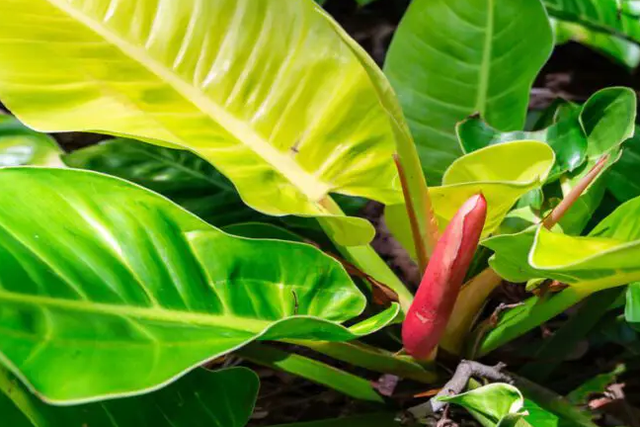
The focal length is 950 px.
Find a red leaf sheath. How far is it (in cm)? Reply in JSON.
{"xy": [442, 280], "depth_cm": 60.8}
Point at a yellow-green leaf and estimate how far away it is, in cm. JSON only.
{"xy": [486, 179], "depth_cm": 64.8}
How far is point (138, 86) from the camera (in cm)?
61.7
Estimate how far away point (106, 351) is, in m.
0.513
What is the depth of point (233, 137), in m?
0.634
